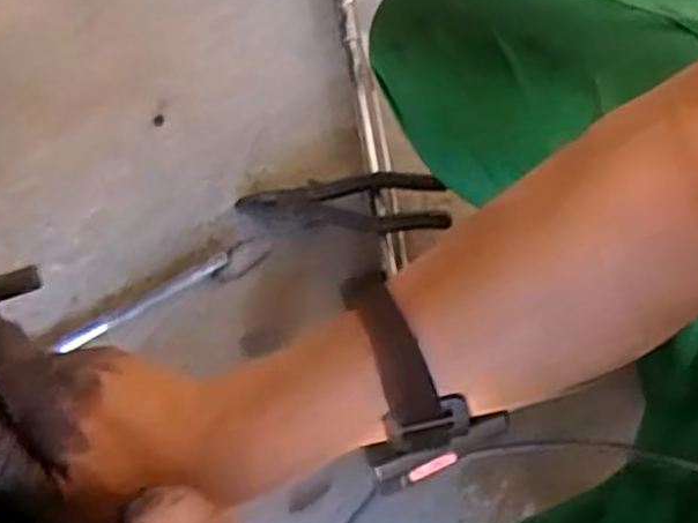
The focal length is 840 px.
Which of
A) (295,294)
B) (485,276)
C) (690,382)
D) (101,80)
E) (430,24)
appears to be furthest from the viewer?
(101,80)

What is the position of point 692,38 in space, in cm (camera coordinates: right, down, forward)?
(20.4, -13.3, 48.6)

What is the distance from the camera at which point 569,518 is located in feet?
1.51

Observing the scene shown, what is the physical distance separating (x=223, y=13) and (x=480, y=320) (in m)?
0.63

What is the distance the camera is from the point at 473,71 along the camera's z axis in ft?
1.67

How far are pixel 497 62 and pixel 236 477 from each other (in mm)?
293

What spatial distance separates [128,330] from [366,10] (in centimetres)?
40.6

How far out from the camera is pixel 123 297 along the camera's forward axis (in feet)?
2.47

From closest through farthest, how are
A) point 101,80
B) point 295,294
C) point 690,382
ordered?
point 690,382 → point 295,294 → point 101,80

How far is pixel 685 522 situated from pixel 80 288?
1.782 ft

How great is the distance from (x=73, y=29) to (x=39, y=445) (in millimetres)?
630

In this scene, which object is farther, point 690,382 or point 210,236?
point 210,236

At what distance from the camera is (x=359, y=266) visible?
29.22 inches

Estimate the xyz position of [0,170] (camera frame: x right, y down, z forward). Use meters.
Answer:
(-0.332, -0.089, 0.800)

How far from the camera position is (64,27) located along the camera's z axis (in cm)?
86.2

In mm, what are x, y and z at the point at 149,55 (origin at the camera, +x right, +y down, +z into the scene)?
(-203, -212, 845)

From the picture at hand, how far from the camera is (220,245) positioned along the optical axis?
76.8cm

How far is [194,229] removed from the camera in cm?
77.5

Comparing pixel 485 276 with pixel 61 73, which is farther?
pixel 61 73

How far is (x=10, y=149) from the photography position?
31.79 inches

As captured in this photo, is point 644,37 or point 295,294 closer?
point 644,37

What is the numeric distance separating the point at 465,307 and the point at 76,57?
2.127 ft

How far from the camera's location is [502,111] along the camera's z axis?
1.701ft
